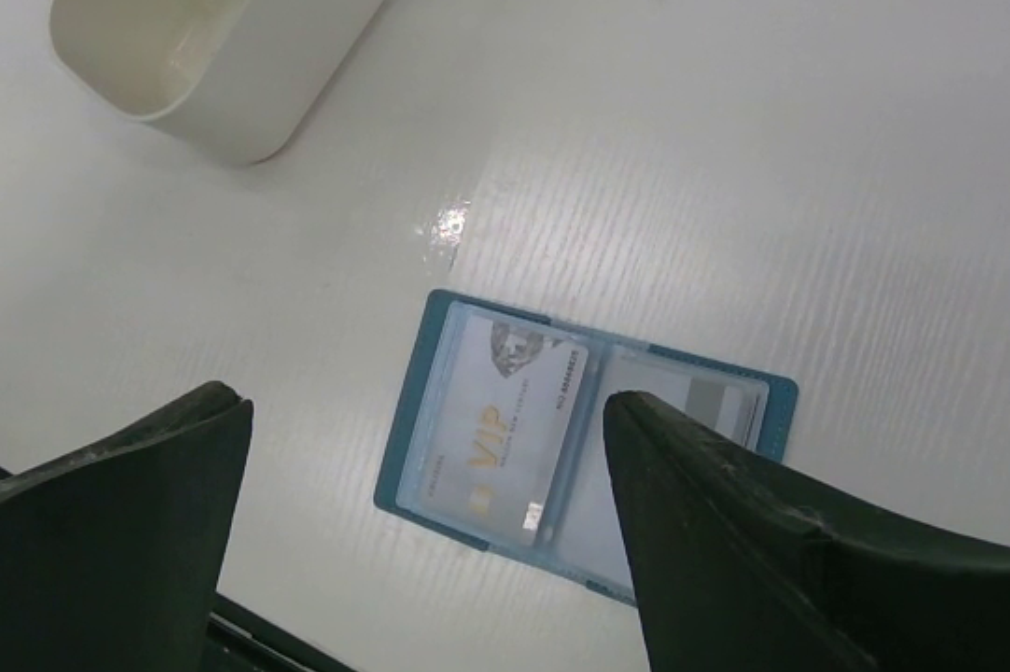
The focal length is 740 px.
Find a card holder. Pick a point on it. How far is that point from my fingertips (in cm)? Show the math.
Where the fingertips would meet: at (423, 398), depth ≈ 14.9 cm
Card holder: at (497, 456), depth ≈ 30.7 cm
Ahead = object depth - fingertip depth = 30.7 - 14.9 = 15.8 cm
Right of the fingertips ≈ 2.8 cm
Down from the fingertips ≈ 4.4 cm
Straight-line distance = sqrt(ahead^2 + right^2 + down^2) = sqrt(15.8^2 + 2.8^2 + 4.4^2) = 16.6 cm
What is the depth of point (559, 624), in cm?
30.1
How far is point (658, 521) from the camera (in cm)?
11.2
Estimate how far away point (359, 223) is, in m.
0.35
